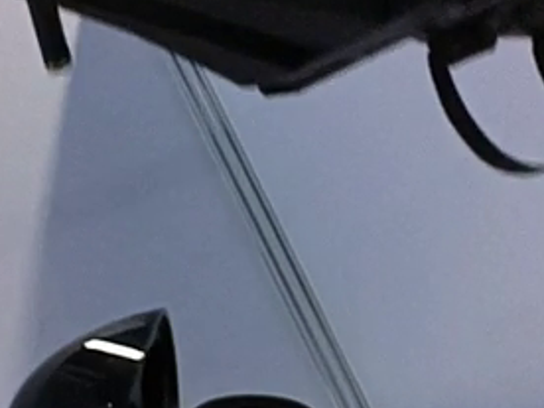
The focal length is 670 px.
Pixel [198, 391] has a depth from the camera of 30.8 inches.
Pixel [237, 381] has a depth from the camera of 32.8 inches.
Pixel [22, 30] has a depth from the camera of 30.6 inches.
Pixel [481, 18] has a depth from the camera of 5.8 inches.
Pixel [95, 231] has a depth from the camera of 29.9 inches.
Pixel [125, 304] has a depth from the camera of 29.6 inches.
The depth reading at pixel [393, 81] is 31.4 inches.
